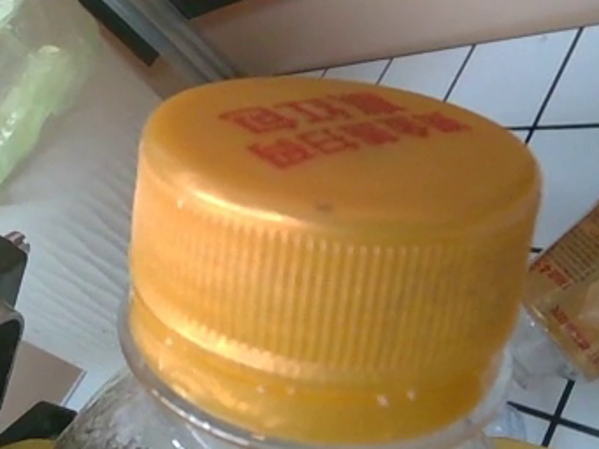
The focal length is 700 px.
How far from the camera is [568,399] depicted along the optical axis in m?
0.376

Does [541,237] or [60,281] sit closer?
[541,237]

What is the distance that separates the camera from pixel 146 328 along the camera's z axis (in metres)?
0.067

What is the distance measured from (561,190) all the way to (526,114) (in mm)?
86

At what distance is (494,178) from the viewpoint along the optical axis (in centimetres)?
6.5

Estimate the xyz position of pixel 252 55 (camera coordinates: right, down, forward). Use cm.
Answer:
(-5.8, -20.5, 83.5)

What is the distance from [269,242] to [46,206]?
1.390ft

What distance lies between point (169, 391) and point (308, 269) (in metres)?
0.020

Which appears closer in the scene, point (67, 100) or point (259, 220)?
point (259, 220)

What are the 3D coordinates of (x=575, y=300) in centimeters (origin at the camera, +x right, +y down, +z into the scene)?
(13.0, 3.6, 33.8)

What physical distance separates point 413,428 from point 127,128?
1.500 ft

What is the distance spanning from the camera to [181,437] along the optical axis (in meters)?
0.066

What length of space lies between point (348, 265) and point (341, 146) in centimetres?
1.6

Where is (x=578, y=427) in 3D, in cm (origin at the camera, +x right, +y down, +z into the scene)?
(14.2, 10.4, 36.3)

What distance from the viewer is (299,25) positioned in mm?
733

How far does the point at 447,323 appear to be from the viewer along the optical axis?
0.203 ft

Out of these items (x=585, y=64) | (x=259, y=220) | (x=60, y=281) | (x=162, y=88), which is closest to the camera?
(x=259, y=220)

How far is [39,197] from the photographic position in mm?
442

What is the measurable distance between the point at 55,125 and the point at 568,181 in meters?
0.335

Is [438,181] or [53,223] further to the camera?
[53,223]

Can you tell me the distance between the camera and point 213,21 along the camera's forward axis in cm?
81.1

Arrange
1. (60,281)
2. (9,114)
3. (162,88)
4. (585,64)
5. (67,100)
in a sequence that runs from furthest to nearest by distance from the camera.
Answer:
(162,88) → (585,64) → (60,281) → (67,100) → (9,114)

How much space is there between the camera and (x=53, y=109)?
0.435 meters
